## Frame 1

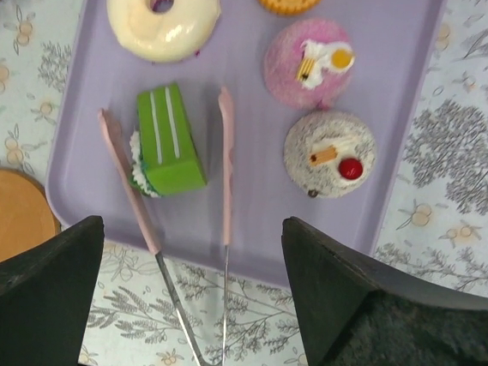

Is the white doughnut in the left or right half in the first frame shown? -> left
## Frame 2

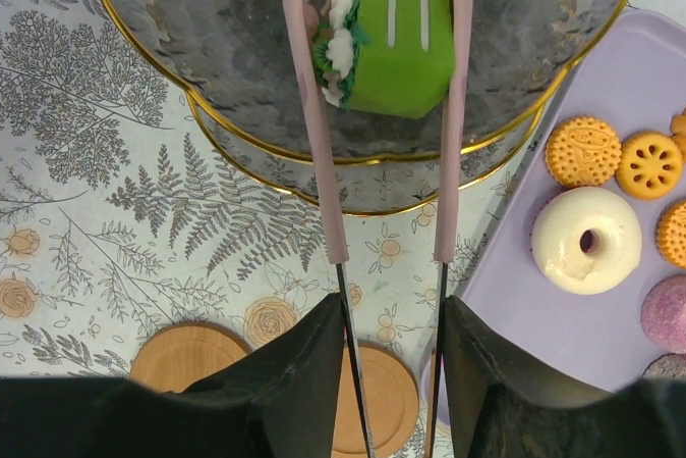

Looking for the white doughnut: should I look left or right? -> right
